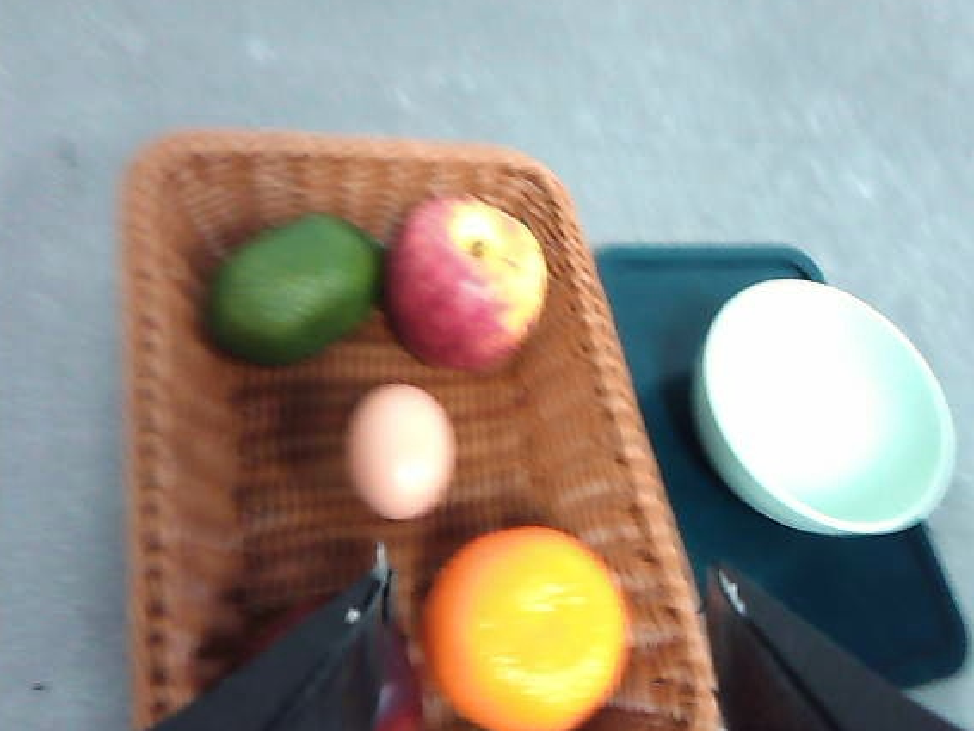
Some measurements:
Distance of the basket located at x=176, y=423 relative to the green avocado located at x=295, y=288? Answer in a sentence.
The estimated distance from the basket located at x=176, y=423 to the green avocado located at x=295, y=288 is 7.2 cm.
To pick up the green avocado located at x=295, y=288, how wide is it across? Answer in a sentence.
The real width of the green avocado located at x=295, y=288 is roughly 5.4 cm.
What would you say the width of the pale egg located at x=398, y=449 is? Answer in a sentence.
Edge to edge, the pale egg located at x=398, y=449 spans 4.5 cm.
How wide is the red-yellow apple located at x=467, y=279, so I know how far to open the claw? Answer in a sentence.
The true width of the red-yellow apple located at x=467, y=279 is 7.2 cm.
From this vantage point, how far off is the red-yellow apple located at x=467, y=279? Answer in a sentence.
The distance from the camera to the red-yellow apple located at x=467, y=279 is 33.0 cm.
